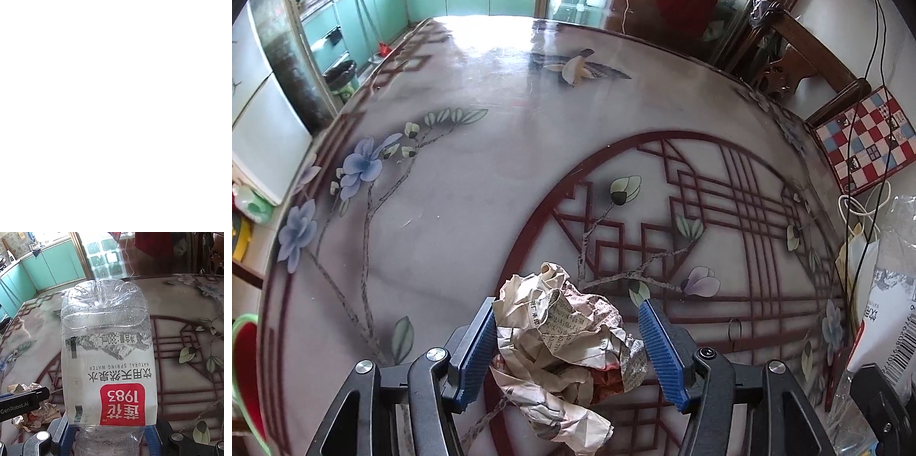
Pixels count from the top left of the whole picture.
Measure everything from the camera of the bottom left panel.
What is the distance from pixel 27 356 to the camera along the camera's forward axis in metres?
0.35

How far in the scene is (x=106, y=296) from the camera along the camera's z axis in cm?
9.9

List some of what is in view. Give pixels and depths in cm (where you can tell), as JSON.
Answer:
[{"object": "paper", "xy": [39, 414], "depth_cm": 21.0}, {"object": "clear plastic water bottle", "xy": [107, 354]}]

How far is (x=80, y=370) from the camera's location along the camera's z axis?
8.6cm

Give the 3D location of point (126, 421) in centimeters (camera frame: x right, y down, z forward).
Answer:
(0.8, 4.0, 7.7)

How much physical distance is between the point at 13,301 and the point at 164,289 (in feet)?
7.23

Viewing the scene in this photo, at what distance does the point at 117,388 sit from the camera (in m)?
0.08

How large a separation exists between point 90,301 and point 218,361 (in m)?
0.24

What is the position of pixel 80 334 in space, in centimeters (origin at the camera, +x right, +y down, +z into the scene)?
(-1.8, -0.6, 9.0)

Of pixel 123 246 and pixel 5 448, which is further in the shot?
pixel 123 246

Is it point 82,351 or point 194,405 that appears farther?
point 194,405

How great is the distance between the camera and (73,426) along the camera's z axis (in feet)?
0.27

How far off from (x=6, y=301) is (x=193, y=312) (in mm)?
2308

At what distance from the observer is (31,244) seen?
2.33 meters

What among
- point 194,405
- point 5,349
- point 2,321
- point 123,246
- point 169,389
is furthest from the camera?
point 2,321

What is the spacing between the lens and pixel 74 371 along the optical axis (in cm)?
8.6

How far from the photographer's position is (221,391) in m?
0.20
